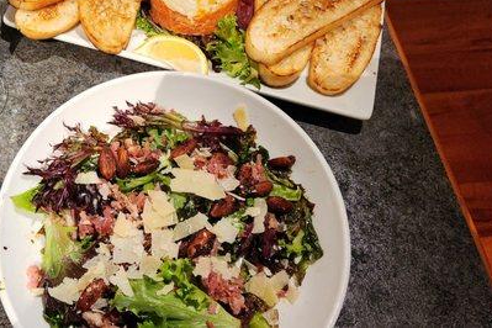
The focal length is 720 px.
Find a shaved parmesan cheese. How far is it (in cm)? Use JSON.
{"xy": [196, 184], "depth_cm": 47.1}
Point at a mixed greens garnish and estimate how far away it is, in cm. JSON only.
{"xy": [216, 47], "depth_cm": 58.6}
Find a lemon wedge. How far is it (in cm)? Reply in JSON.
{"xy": [175, 53], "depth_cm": 58.3}
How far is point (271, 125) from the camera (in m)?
0.510
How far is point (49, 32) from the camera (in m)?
0.581
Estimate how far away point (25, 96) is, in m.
0.578
